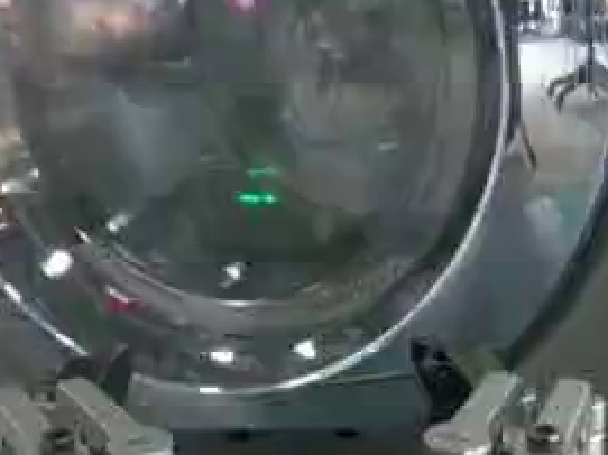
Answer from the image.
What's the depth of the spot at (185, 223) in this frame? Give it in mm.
603 millimeters

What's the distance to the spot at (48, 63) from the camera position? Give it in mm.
573 millimeters

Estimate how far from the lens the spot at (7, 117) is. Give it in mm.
587 millimeters

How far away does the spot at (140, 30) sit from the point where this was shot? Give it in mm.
552 millimeters

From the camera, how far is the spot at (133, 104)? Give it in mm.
580 millimeters

